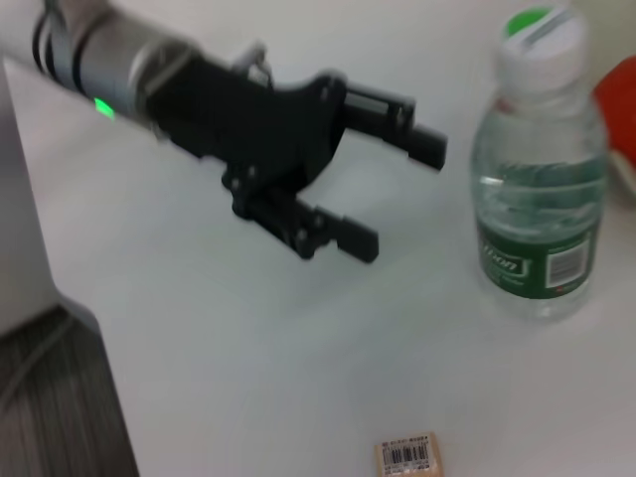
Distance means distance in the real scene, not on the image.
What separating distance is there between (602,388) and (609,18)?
26.4cm

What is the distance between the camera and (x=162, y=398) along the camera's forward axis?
366 mm

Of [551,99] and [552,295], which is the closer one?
[551,99]

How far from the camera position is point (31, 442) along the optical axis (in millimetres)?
1091

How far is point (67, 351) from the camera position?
1190 mm

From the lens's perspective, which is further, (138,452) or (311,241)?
(138,452)

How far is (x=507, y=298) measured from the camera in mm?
328

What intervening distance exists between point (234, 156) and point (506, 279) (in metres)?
0.152

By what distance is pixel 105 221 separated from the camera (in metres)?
0.475

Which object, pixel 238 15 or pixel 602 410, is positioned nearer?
pixel 602 410

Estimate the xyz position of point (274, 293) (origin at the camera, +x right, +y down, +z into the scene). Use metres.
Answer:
(-0.033, 0.035, 0.392)

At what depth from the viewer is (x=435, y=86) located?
18.64 inches

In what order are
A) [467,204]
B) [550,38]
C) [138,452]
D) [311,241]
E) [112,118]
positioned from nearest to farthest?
[550,38]
[311,241]
[138,452]
[467,204]
[112,118]

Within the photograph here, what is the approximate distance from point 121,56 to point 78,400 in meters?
0.967

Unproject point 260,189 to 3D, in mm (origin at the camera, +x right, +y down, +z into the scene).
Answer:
(-30, -24, 287)

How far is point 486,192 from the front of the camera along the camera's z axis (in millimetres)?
270

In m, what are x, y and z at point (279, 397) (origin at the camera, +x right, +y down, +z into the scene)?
(-0.026, 0.091, 0.347)

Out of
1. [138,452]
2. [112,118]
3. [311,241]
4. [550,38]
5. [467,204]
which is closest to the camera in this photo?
[550,38]

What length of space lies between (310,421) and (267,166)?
0.146 m

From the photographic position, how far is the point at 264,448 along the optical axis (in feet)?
1.087

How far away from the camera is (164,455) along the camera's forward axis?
34.4 cm

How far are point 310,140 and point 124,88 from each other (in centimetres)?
10.0

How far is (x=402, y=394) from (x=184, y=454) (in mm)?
128
